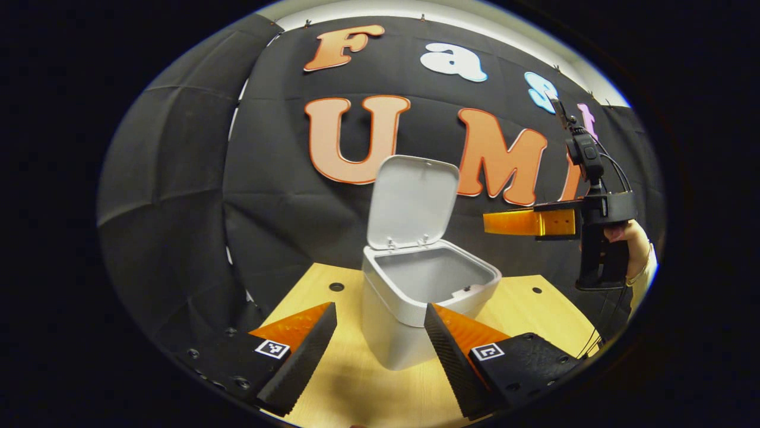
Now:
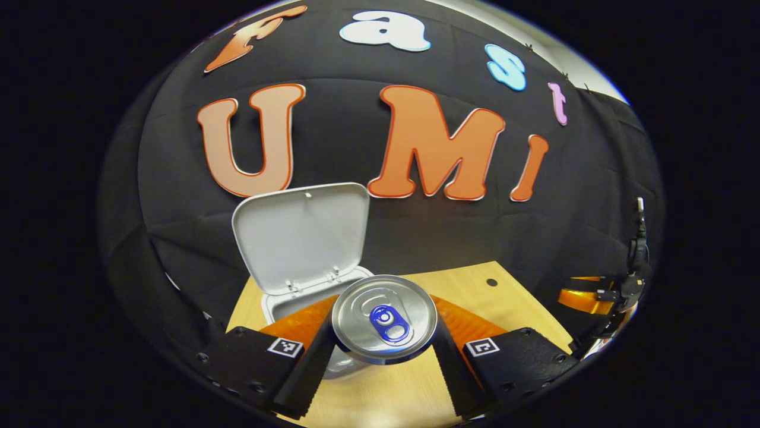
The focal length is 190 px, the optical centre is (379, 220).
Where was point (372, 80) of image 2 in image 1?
[450, 103]
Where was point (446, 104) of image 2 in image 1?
[503, 125]
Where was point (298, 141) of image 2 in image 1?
[399, 142]
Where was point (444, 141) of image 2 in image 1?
[503, 153]
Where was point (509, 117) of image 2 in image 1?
[549, 136]
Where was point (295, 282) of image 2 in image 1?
[394, 240]
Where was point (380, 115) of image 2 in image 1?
[458, 129]
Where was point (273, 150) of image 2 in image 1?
[379, 146]
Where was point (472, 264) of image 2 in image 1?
[520, 275]
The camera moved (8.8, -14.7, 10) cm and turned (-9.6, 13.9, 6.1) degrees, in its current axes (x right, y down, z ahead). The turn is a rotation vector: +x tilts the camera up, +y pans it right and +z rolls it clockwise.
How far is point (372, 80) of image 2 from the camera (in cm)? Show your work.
Same point in image 1: (450, 103)
Lens distortion: too large to triangulate
Estimated depth ~ 32.1 cm
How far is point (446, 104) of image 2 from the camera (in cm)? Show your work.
Same point in image 1: (503, 125)
Lens distortion: too large to triangulate
Estimated depth ~ 38.2 cm
